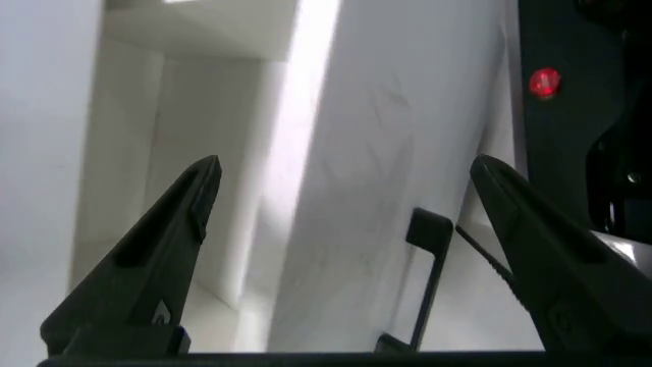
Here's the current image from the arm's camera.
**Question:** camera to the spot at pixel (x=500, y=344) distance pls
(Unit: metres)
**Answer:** 0.526

